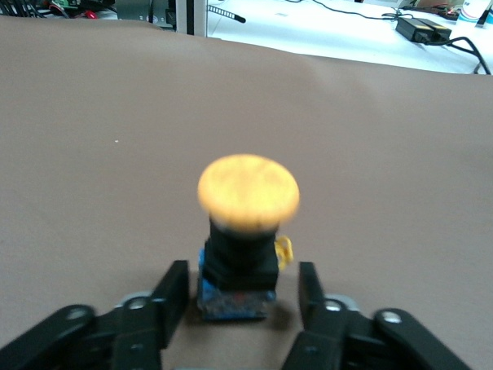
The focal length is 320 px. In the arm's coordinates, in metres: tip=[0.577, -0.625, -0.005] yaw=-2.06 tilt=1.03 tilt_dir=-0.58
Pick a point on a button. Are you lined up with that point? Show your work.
Button: pixel (247, 200)
Going straight down, the gripper lands at: (243, 297)
Offset right in the picture: about -0.006 m
Offset up in the picture: about -0.010 m, ignoring height (the point only appears above the landing spot because of the viewpoint)
Picture right, in the arm's axes = (cos(yaw), sin(yaw)) = (cos(-2.06), sin(-2.06)) = (-0.470, -0.883)
Picture up, in the arm's axes = (-sin(yaw), cos(yaw)) = (0.883, -0.470)
Move = offset right * picture right + offset up * picture up = -0.006 * (-0.470, -0.883) + (-0.010) * (0.883, -0.470) = (-0.006, 0.010) m
Goal = tip + move = (0.577, -0.625) + (-0.006, 0.010) = (0.571, -0.615) m
Length of the move = sqrt((-0.006)^2 + 0.010^2) = 0.012 m
Lined up (within 0.02 m)? 0.012 < 0.02, so yes
